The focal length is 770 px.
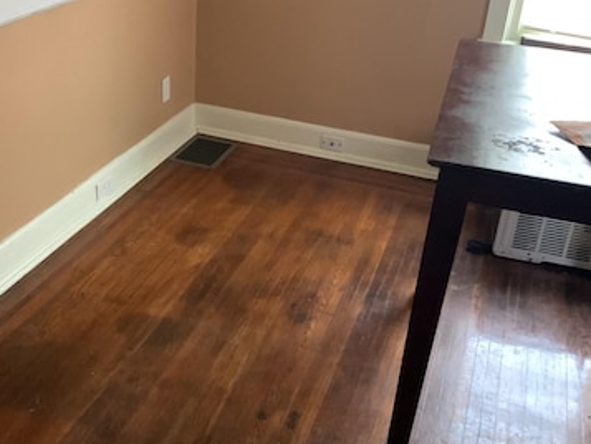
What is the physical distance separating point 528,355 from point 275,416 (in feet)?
2.73

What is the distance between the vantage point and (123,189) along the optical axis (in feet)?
10.1

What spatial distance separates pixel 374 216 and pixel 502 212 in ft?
1.66

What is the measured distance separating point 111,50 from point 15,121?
0.59 metres

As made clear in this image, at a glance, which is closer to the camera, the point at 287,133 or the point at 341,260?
the point at 341,260

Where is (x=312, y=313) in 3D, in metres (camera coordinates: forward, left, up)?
(2.44, -0.05, -0.29)

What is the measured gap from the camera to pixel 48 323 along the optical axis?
229 centimetres

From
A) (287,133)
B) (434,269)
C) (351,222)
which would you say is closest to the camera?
(434,269)

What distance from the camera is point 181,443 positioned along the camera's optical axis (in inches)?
75.1

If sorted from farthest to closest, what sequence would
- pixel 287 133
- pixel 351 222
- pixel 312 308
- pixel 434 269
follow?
pixel 287 133, pixel 351 222, pixel 312 308, pixel 434 269

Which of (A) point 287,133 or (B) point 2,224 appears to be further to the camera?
(A) point 287,133

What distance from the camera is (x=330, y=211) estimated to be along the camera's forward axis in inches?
122

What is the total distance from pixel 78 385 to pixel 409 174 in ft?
6.15

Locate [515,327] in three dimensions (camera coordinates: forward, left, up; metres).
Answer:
(2.49, -0.70, -0.33)

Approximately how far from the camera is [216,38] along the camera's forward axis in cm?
350

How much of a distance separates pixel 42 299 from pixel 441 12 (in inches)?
75.3

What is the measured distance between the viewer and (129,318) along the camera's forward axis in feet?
7.67

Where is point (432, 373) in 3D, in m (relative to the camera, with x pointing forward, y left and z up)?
(2.24, -0.39, -0.43)

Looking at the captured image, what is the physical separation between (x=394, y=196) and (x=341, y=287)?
0.78 m

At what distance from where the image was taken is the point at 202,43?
3.53 m

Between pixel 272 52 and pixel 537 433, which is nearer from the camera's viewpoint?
pixel 537 433

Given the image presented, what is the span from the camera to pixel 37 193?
2544mm

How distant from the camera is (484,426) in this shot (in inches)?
81.2
